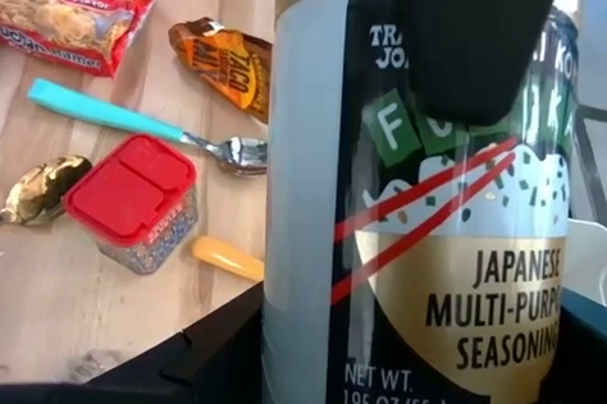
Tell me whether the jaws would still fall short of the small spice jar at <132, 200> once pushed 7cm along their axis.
Yes.
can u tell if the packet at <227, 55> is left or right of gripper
I'd say left.
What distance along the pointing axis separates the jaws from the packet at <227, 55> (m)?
0.273m in the pointing direction.
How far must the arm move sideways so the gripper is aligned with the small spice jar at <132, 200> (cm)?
That's 14.6cm to the left.
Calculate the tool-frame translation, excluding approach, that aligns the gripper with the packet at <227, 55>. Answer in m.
Move 0.125m to the left and 0.069m up.
